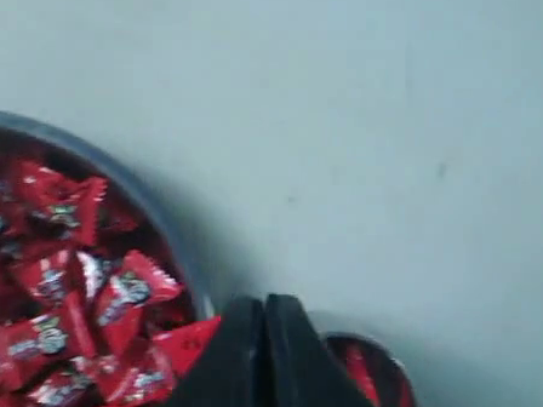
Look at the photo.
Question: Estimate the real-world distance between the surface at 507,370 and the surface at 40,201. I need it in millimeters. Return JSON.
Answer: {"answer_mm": 242}

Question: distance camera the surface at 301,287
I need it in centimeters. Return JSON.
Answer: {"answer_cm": 30.0}

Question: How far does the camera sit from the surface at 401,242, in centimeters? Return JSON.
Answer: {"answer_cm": 31.0}

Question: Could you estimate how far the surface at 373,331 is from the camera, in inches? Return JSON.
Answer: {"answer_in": 12.0}

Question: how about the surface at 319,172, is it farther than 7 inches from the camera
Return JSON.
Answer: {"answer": true}

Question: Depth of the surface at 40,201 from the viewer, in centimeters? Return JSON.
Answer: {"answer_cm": 25.1}

